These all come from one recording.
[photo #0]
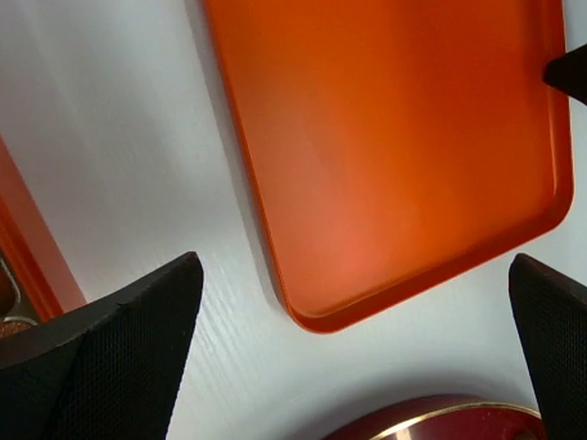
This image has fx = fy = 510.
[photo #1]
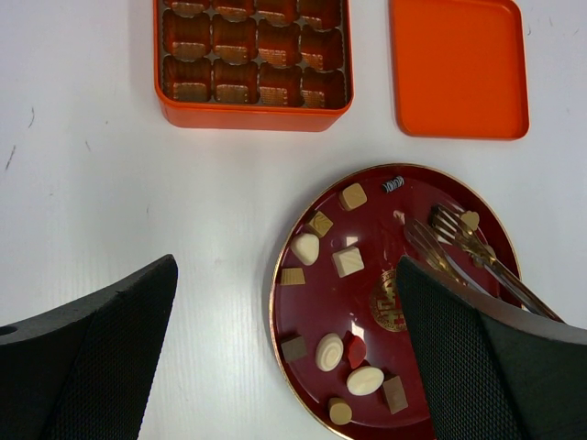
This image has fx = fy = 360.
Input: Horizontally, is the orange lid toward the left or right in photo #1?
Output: right
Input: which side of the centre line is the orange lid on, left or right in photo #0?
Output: right
